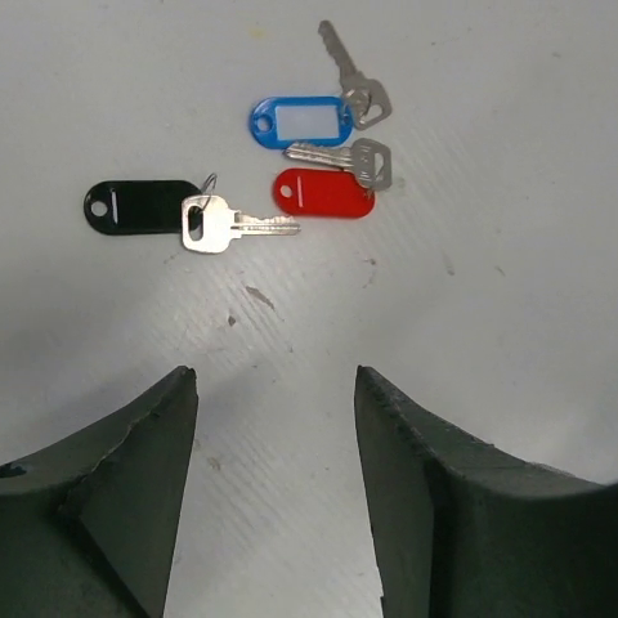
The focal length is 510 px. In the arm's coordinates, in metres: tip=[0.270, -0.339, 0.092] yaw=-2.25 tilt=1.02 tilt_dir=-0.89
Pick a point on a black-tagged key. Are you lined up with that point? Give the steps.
Black-tagged key: pixel (120, 206)
Spot straight below the gripper: (228, 372)
Gap right in the picture ≈ -0.046 m
Gap up in the picture ≈ 0.065 m
Picture right, in the arm's axes = (cos(yaw), sin(yaw)) = (cos(-2.25), sin(-2.25)) = (-0.628, -0.778)
Picture up, in the arm's axes = (-sin(yaw), cos(yaw)) = (0.778, -0.628)
Move = gap right · picture right + gap up · picture up = -0.046 · (-0.628, -0.778) + 0.065 · (0.778, -0.628) = (0.079, -0.005) m
New position = tip + move = (0.270, -0.339) + (0.079, -0.005) = (0.349, -0.344) m
Length of the move = √(0.079² + (-0.005)²) = 0.079 m
Lined up (within 0.02 m)? 0.079 ≥ 0.02, so no
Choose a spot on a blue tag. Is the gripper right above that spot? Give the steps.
Blue tag: pixel (264, 122)
Spot straight below the gripper: (228, 372)
Gap right in the picture ≈ 0.012 m
Gap up in the picture ≈ 0.109 m
Picture right, in the arm's axes = (cos(yaw), sin(yaw)) = (cos(-2.25), sin(-2.25)) = (-0.628, -0.778)
Picture up, in the arm's axes = (-sin(yaw), cos(yaw)) = (0.778, -0.628)
Move = gap right · picture right + gap up · picture up = 0.012 · (-0.628, -0.778) + 0.109 · (0.778, -0.628) = (0.077, -0.078) m
New position = tip + move = (0.270, -0.339) + (0.077, -0.078) = (0.347, -0.417) m
Length of the move = √(0.077² + (-0.078)²) = 0.110 m
Lined up (within 0.02 m)? 0.110 ≥ 0.02, so no
